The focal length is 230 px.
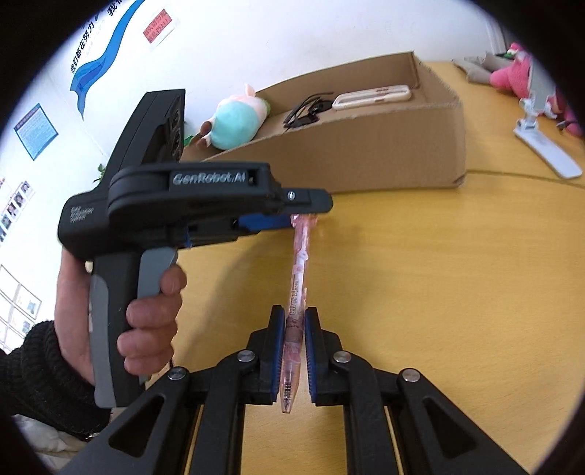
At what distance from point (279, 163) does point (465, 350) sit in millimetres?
208

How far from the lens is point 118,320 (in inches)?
3.61

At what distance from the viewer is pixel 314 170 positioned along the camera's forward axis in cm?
19.7

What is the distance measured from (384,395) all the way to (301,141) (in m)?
0.18

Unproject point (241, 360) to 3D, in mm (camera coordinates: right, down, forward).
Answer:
(-19, 40, 74)

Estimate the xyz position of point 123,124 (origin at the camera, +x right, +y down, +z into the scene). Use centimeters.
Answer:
(-131.5, -98.5, 114.1)

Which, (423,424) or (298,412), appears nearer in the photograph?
(423,424)

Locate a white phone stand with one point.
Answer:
(545, 146)

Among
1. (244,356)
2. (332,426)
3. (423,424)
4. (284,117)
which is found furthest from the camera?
(284,117)

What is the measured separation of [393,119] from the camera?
0.415ft

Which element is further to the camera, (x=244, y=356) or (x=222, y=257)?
(x=222, y=257)

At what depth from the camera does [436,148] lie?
0.434 ft

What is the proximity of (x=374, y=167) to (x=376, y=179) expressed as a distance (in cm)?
1.4

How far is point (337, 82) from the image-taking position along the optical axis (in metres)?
0.37

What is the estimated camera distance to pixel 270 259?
0.20 metres

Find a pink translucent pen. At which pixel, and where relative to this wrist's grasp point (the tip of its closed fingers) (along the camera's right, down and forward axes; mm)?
(298, 292), offset (1, -13, -4)

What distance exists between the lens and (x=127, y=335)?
9.3 centimetres

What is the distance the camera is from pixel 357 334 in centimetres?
12.9

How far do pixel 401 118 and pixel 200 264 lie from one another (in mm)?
245
